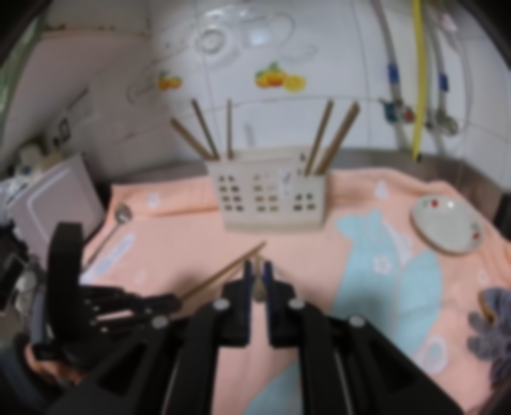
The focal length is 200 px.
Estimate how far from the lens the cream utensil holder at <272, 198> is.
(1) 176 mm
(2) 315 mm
(2)
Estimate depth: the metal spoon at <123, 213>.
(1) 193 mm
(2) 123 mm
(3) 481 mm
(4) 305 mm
(3)
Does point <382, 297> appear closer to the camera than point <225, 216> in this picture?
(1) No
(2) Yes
(2)
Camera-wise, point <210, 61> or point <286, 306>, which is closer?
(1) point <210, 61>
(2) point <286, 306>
(2)
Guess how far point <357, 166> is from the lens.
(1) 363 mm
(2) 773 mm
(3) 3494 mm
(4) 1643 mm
(1)
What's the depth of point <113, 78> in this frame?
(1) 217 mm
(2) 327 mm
(2)
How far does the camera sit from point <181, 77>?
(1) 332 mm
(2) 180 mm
(1)
